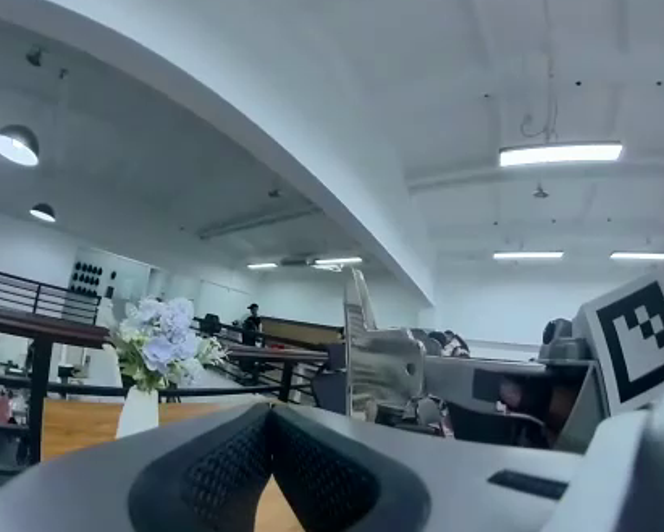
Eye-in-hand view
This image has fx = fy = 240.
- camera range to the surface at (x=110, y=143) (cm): 265.2
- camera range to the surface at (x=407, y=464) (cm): 5.8
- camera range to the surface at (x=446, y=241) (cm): 500.0
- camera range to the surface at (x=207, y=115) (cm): 107.6
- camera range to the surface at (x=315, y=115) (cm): 170.9
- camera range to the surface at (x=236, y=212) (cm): 487.8
